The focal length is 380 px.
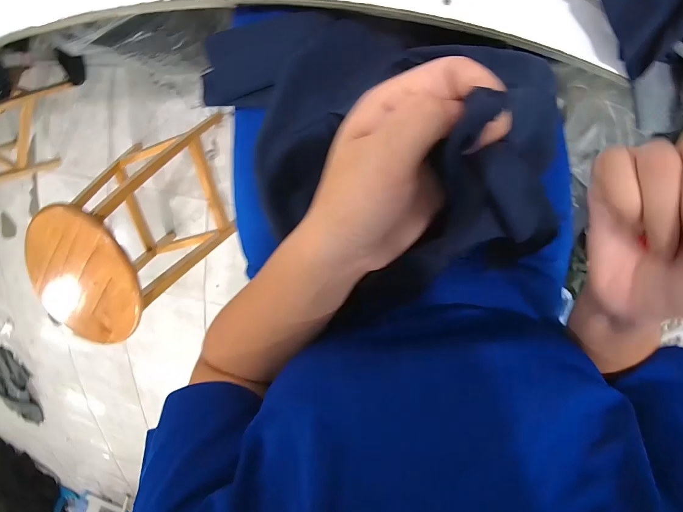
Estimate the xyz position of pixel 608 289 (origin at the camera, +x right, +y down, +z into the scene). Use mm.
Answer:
(125, 17, 145)

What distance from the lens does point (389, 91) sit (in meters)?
0.151

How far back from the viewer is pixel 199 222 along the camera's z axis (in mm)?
1188

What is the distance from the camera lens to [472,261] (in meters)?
0.310

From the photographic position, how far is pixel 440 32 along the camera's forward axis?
12.48 inches

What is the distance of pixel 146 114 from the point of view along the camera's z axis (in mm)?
977

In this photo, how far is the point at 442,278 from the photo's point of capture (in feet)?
0.996

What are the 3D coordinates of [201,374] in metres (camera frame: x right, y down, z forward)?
(-0.123, 0.103, 0.300)

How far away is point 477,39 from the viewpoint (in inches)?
12.50

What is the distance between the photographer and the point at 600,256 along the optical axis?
0.475ft

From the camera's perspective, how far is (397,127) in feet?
0.478
